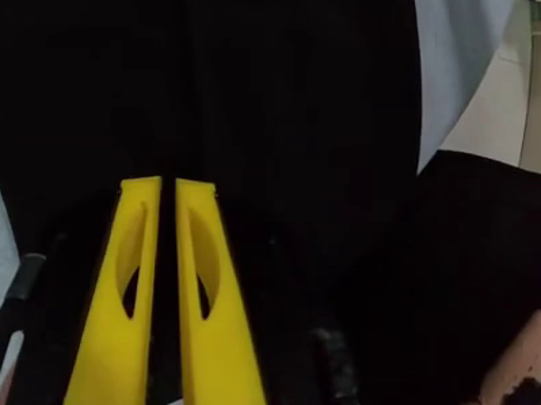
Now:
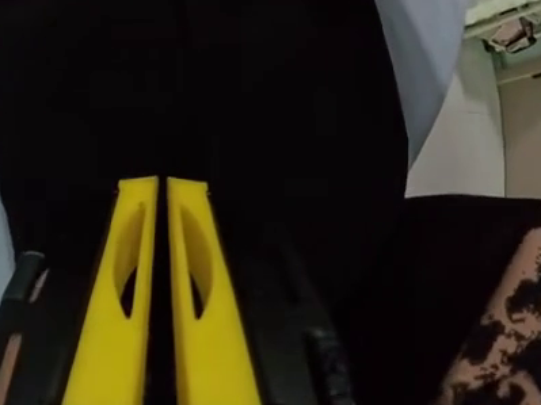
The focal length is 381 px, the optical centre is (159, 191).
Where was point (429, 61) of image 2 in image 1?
[466, 48]
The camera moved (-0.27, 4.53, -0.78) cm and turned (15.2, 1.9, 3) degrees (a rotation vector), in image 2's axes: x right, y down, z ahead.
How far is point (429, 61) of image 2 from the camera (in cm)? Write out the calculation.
Same point in image 1: (466, 48)
Lens distortion: too large to triangulate
Depth by eye ≈ 23.5 cm
